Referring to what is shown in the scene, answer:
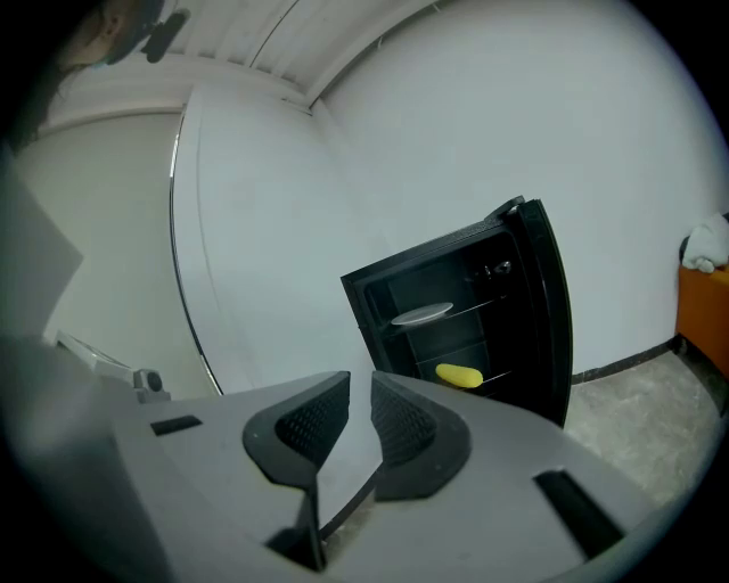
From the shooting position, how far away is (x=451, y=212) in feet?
2.639

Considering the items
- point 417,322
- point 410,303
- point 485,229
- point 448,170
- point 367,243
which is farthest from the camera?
point 367,243

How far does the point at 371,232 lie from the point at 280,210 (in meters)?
0.567

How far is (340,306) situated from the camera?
80.9 cm

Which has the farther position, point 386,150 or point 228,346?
point 386,150

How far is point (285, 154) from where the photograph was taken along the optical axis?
31.57 inches

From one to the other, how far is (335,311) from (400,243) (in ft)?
1.816

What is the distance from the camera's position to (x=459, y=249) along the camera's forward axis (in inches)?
11.84

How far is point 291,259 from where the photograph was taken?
0.689 m

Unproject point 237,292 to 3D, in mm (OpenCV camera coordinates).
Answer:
(-435, 13, 504)

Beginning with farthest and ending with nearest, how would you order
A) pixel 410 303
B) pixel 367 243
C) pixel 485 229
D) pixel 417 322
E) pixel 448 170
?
1. pixel 367 243
2. pixel 448 170
3. pixel 410 303
4. pixel 417 322
5. pixel 485 229

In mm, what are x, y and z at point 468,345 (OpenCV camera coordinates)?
(383, 214, 569)

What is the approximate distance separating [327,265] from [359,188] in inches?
24.74

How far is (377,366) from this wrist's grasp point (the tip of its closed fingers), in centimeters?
26.7

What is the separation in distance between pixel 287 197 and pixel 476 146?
3.258 feet

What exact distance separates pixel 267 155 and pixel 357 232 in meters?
0.687

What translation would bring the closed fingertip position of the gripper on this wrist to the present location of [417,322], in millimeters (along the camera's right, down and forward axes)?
(134, 32, 304)

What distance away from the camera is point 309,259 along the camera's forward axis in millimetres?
756

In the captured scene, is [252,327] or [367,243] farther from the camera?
[367,243]

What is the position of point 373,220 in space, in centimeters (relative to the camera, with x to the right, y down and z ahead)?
(4.5, -43.5, 105.5)

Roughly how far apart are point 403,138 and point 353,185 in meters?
0.443

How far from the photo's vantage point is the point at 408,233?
0.959 metres

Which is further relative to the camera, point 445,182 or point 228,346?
point 445,182

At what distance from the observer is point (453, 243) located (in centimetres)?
29.2

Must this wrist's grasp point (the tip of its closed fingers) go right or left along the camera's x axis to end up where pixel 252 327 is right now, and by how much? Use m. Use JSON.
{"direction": "left", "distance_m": 0.376}

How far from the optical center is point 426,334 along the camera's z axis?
61.1cm

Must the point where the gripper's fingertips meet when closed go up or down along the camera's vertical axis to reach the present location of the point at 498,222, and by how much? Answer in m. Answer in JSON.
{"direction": "up", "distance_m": 0.178}
